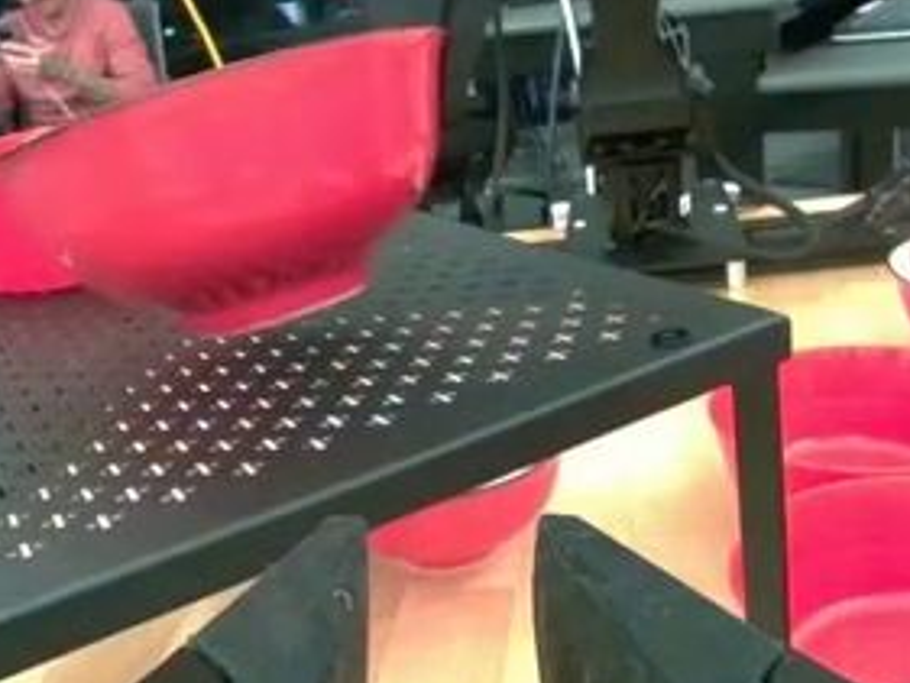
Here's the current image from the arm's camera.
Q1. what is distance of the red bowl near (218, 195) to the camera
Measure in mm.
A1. 224 millimetres

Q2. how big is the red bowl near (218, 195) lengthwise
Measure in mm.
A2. 93 millimetres

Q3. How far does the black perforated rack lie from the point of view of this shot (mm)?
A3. 243 millimetres

